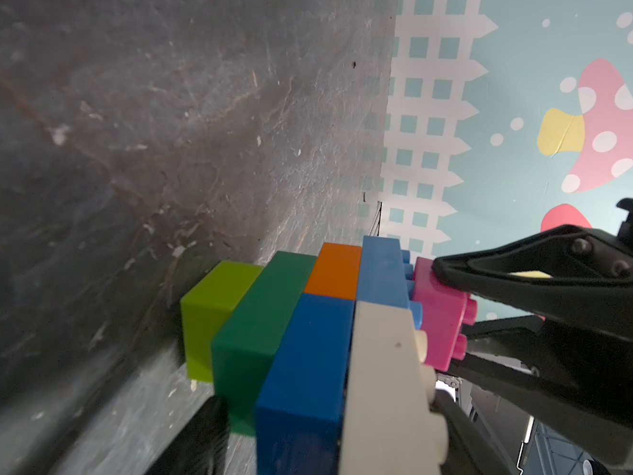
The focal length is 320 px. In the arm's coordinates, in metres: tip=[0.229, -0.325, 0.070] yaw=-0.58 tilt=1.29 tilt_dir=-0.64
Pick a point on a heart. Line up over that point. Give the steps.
Heart: pixel (285, 332)
Going straight down, the gripper lands at: (249, 392)
Offset right in the image ≈ 0.015 m
Offset up in the image ≈ 0.012 m
Image right, in the arm's axes = (cos(yaw), sin(yaw)) = (cos(-0.58), sin(-0.58)) = (0.836, -0.548)
Image up, in the arm's axes = (-sin(yaw), cos(yaw)) = (0.548, 0.836)
Move = offset right × image right + offset up × image up = 0.015 × (0.836, -0.548) + 0.012 × (0.548, 0.836) = (0.019, 0.002) m
Target = tip + move = (0.229, -0.325) + (0.019, 0.002) = (0.248, -0.323) m
Length of the move = √(0.019² + 0.002²) = 0.019 m
Lined up to begin with (within 0.02 m)? 0.019 < 0.02, so yes
